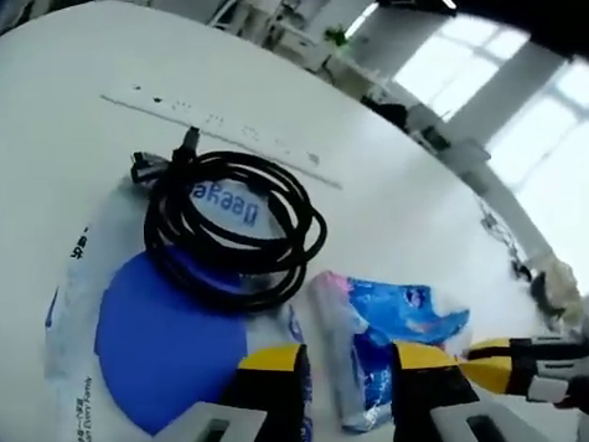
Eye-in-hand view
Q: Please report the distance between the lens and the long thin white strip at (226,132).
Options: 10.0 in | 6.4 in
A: 10.0 in
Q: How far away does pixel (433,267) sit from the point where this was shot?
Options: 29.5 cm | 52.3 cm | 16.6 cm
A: 29.5 cm
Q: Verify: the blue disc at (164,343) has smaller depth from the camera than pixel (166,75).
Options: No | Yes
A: Yes
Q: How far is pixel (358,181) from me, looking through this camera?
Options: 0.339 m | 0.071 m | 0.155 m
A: 0.339 m
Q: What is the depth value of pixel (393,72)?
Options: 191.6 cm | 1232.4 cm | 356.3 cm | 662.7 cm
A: 356.3 cm
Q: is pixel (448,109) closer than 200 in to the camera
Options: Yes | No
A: Yes
